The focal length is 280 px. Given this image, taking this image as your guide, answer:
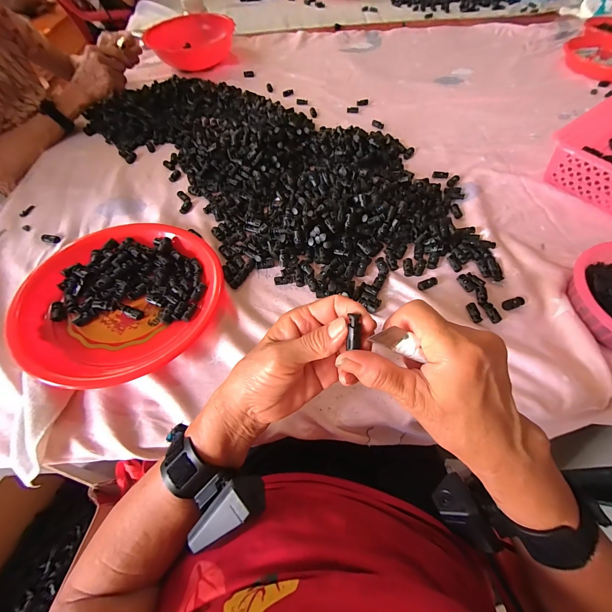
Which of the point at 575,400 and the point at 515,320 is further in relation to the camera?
the point at 515,320

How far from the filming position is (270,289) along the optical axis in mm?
417

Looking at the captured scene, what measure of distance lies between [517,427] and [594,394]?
23.2 centimetres

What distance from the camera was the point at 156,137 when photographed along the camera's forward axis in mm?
595

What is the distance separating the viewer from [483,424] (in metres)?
0.18

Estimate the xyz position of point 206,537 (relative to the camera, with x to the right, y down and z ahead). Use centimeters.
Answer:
(-8.0, 18.6, 22.8)

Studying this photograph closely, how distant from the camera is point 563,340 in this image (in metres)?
0.36

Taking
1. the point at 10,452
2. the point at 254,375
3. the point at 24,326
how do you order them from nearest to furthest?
the point at 254,375, the point at 10,452, the point at 24,326

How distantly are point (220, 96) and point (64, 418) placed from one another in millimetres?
709

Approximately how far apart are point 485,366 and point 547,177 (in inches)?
20.64

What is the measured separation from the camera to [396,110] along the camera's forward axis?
63.0cm

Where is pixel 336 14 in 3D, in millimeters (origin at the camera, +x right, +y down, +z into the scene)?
(100, -947, 907)

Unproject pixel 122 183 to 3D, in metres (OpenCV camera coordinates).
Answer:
(-0.352, -0.235, 0.536)

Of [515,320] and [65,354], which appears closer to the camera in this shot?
[65,354]

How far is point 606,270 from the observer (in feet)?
1.27

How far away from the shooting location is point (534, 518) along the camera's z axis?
0.19 meters

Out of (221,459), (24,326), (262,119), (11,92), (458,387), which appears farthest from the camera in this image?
(11,92)

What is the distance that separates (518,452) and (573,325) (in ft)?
0.89

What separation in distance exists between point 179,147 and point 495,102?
716 mm

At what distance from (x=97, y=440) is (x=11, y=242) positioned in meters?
0.39

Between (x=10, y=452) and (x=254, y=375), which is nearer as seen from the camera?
(x=254, y=375)

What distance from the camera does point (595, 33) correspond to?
760 millimetres

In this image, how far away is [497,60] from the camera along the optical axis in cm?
72.7
